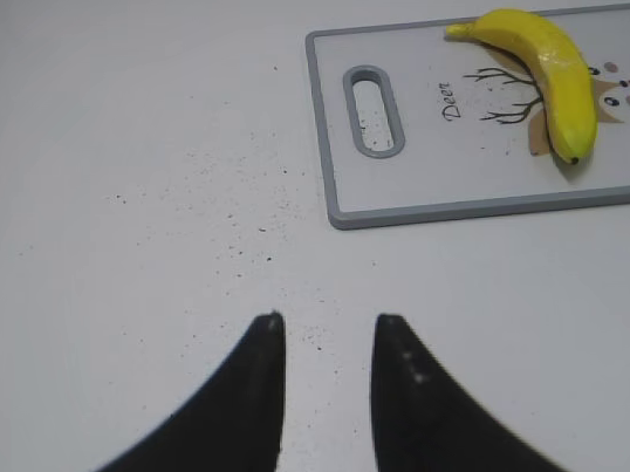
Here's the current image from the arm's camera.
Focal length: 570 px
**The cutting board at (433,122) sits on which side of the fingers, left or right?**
right

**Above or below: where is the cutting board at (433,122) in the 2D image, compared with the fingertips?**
above

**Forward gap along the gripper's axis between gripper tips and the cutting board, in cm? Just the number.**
35.2

